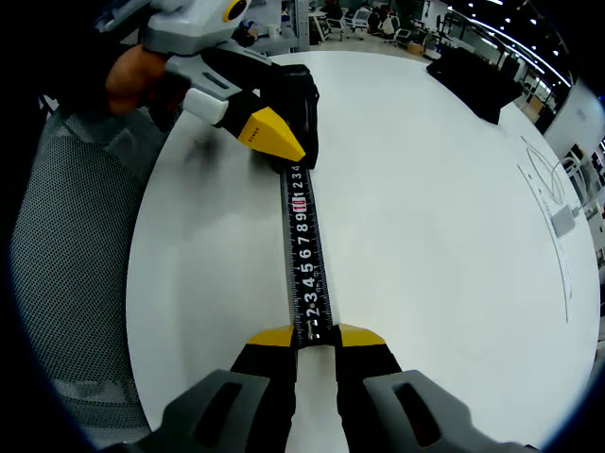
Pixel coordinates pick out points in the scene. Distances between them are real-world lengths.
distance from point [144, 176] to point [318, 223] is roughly 10 inches
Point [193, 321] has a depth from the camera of 5 inches.
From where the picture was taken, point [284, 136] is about 5 inches away.
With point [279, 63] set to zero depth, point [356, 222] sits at -7 inches.
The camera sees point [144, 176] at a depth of 8 inches.
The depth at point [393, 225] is 6 inches.
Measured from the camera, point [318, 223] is 6 inches away.
